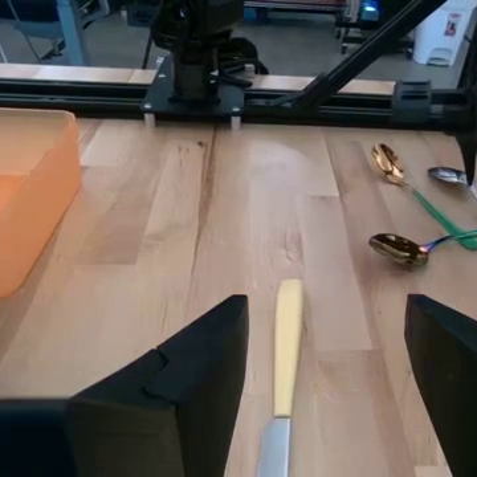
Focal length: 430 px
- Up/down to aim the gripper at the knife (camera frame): Down
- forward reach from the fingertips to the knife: 9.6 cm
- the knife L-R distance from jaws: Left 1.8 cm
